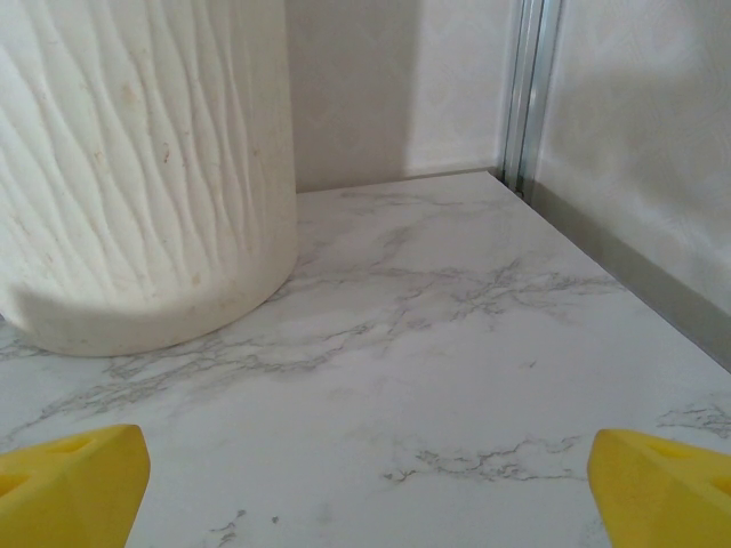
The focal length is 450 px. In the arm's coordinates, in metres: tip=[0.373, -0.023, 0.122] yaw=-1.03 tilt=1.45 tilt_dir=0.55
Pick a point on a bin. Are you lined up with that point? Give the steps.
Bin: pixel (149, 171)
Where the gripper would land if lowered straight down: below the image
Error right in the image ≈ -0.108 m
Error up in the image ≈ 0.154 m
Image right, in the arm's axes = (cos(yaw), sin(yaw)) = (cos(-1.03), sin(-1.03)) = (0.515, -0.857)
Image up, in the arm's axes = (-sin(yaw), cos(yaw)) = (0.857, 0.515)
Move = error right × image right + error up × image up = -0.108 × (0.515, -0.857) + 0.154 × (0.857, 0.515) = (0.076, 0.172) m
Goal = tip + move = (0.373, -0.023) + (0.076, 0.172) = (0.449, 0.149) m
Length of the move = √(0.076² + 0.172²) = 0.188 m
Lined up (within 0.02 m)? 0.188 ≥ 0.02, so no
